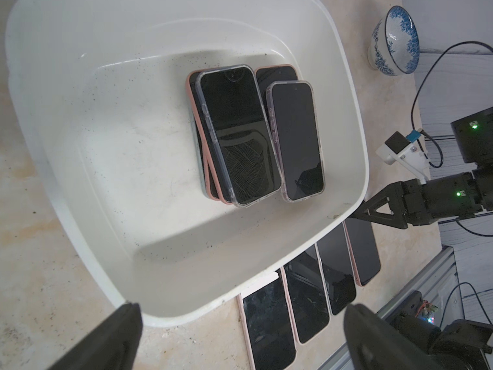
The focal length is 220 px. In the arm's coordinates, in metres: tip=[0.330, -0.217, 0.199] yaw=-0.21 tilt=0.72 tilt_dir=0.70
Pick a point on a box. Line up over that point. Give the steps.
Box: at (27, 115)
Going straight down, the gripper lands at: (161, 242)
Gap right in the picture ≈ -0.100 m
Gap up in the picture ≈ 0.096 m
Picture right, in the arm's axes = (cos(yaw), sin(yaw)) = (cos(-0.21), sin(-0.21)) = (0.978, -0.208)
Picture up, in the arm's axes = (-sin(yaw), cos(yaw)) = (0.208, 0.978)
Move = gap right · picture right + gap up · picture up = -0.100 · (0.978, -0.208) + 0.096 · (0.208, 0.978) = (-0.078, 0.115) m
Target = tip + move = (0.330, -0.217) + (-0.078, 0.115) = (0.252, -0.102) m
Length of the move = √((-0.078)² + 0.115²) = 0.139 m
Lined up before moving (within 0.02 m)? 0.139 ≥ 0.02, so no
